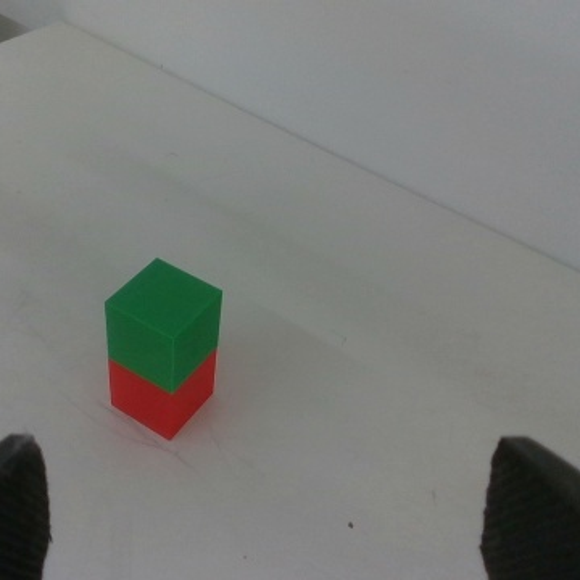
> Side offset from my fingertips to the red cube at (165, 397)?
49 millimeters to the left
> How far to the left or right of where the gripper is pointing is the green cube at (165, 324)?
46 millimeters to the left
> What's the approach-axis offset to the green cube at (165, 324) from the fingertips?
approximately 281 millimeters
